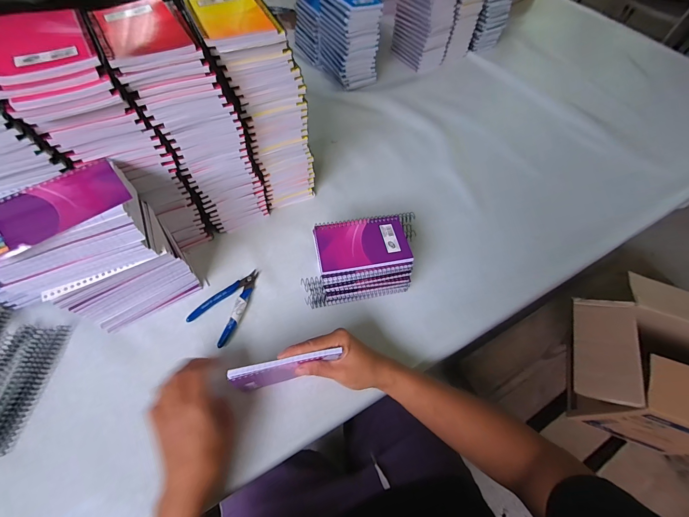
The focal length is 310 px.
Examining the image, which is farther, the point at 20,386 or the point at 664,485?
the point at 664,485

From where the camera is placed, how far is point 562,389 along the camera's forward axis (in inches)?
40.45

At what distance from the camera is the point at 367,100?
31.45 inches

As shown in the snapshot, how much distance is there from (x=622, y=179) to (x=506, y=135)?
24.6cm

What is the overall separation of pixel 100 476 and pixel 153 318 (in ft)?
0.620

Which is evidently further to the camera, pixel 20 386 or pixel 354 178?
pixel 354 178

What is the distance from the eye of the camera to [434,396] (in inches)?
14.34

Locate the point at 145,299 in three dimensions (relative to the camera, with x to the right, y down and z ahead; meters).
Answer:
(-0.277, 0.057, 0.426)

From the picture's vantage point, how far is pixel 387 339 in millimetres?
448

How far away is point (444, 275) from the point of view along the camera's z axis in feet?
1.711

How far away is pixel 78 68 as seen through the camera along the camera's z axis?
0.284 metres

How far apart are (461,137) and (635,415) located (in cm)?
82.6

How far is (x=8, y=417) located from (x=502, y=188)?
83.3 centimetres

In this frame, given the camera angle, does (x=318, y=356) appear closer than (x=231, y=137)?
Yes

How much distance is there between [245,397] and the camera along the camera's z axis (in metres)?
0.382

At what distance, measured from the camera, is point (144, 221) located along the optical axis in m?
0.365

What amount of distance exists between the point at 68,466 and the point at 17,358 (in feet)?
0.550

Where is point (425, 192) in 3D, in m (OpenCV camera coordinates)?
(0.159, -0.129, 0.600)

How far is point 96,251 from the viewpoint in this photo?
32.4 centimetres

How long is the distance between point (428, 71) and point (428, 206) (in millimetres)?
522

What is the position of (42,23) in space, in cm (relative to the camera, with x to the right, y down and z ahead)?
(-31.0, -24.2, 31.5)

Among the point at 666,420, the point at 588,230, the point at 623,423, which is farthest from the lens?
the point at 623,423

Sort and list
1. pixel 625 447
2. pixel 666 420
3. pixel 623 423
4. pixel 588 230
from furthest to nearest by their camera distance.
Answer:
pixel 625 447
pixel 623 423
pixel 666 420
pixel 588 230
